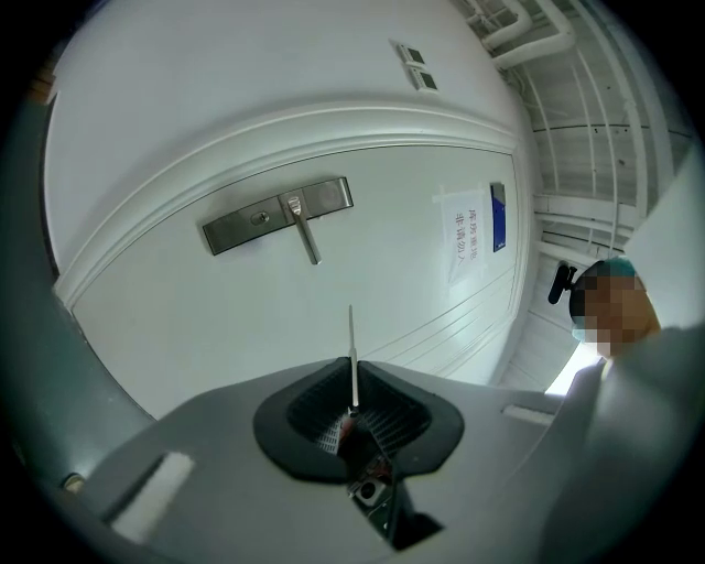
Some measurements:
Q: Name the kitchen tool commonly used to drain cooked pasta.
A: A colander
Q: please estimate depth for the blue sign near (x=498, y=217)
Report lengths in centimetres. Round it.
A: 61 cm
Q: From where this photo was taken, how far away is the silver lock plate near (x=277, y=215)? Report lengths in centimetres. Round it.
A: 34 cm
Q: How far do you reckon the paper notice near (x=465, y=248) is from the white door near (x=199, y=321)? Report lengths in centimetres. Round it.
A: 90 cm
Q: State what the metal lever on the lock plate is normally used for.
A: Opening the door
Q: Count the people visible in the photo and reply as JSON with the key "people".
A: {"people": 1}
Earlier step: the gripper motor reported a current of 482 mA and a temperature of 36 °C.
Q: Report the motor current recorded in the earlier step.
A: 482 mA
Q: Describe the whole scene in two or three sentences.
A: A wide fisheye view, turned on its side, shows a closed white door with a metal lock plate, a paper notice with red writing and a blue sign. A dark gripper is in the foreground, and a person with a pixelated face is at the right. White pipes run along the ceiling.
